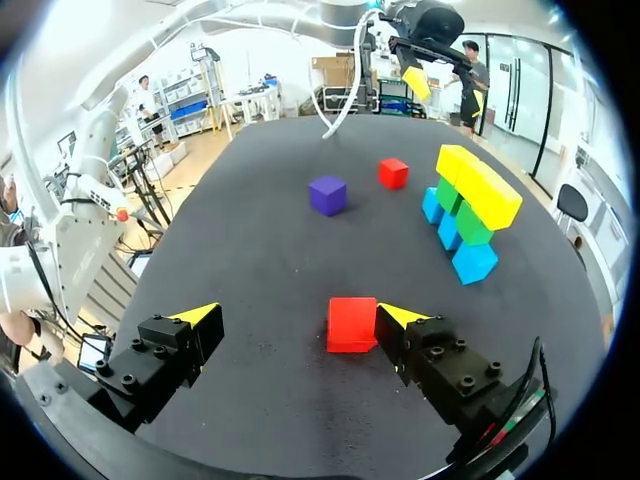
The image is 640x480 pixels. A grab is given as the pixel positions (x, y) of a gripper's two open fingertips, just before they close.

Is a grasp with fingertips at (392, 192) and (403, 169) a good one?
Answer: Yes

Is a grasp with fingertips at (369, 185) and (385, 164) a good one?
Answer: No

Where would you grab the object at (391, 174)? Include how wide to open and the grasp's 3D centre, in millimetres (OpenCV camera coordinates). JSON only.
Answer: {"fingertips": [[371, 183], [413, 175]], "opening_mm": 73, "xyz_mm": [118, -73, 264]}

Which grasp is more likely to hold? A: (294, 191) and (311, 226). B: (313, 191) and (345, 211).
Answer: B

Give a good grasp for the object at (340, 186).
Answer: [[305, 191], [347, 216]]

